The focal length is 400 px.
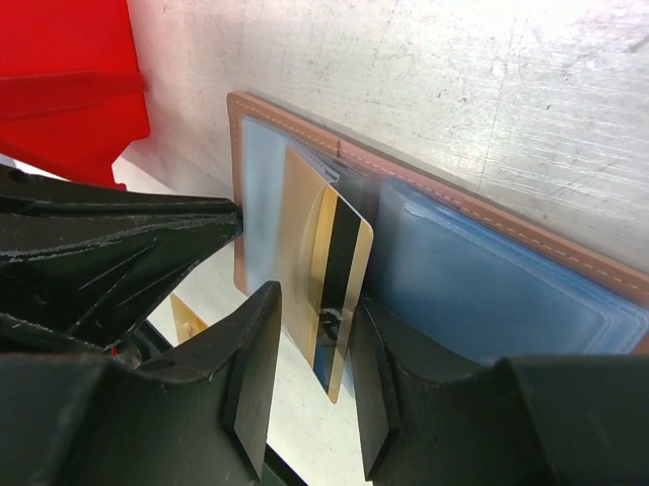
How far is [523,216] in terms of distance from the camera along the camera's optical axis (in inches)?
3.92

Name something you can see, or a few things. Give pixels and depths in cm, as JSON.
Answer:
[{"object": "striped card", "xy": [327, 278], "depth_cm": 13.3}]

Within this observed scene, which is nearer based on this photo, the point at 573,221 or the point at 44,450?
the point at 44,450

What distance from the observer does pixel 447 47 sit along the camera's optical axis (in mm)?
97

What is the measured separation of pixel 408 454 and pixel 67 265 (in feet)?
0.434

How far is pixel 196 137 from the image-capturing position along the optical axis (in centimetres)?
19.2

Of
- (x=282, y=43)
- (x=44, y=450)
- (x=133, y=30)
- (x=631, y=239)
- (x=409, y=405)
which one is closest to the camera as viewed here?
(x=44, y=450)

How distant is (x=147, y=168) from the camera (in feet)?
0.806

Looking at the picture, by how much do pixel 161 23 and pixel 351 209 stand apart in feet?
0.444

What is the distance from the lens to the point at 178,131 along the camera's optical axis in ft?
0.662

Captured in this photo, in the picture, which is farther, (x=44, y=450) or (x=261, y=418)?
(x=261, y=418)

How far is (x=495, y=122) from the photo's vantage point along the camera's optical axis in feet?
0.314

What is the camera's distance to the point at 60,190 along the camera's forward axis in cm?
14.3

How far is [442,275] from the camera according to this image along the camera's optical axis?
0.109m

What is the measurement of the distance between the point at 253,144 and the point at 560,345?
0.117 metres

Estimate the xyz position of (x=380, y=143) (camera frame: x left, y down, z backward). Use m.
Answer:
(-0.018, -0.030, -0.121)

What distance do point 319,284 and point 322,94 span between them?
63 millimetres

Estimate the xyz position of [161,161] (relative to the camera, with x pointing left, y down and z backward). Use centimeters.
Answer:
(9.2, -4.6, -22.8)
